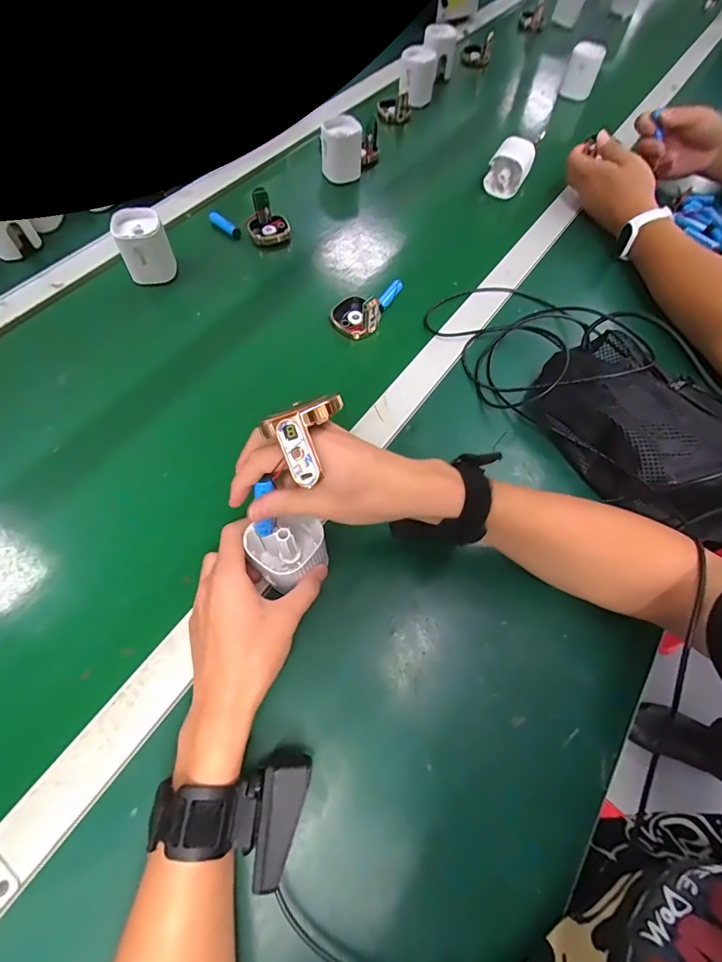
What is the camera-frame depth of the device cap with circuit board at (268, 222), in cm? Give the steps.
Opposite edges: (255, 188), (275, 247)
True size across the line of sight: about 8.5 cm
Apparent size = sqrt((275 - 255)^2 + (247 - 188)^2) = 62 px
Focal length: about 440 px
Depth = focal length * true size / apparent size = 440 * 8.5 / 62 = 60.3 cm
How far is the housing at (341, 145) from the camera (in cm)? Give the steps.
Opposite edges: (341, 114), (341, 185)
True size across the line of sight: about 10.7 cm
Apparent size = 185 - 114 = 71 px
Depth = focal length * true size / apparent size = 440 * 10.7 / 71 = 66.3 cm
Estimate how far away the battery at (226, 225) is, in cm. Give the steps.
Opposite edges: (208, 214), (240, 237)
True size across the line of sight: about 5.4 cm
Apparent size = sqrt((240 - 208)^2 + (237 - 214)^2) = 39 px
Depth = focal length * true size / apparent size = 440 * 5.4 / 39 = 60.9 cm
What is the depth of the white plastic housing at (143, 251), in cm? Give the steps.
Opposite edges: (128, 207), (162, 284)
True size across the line of sight: about 10.4 cm
Apparent size = sqrt((162 - 128)^2 + (284 - 207)^2) = 84 px
Depth = focal length * true size / apparent size = 440 * 10.4 / 84 = 54.5 cm
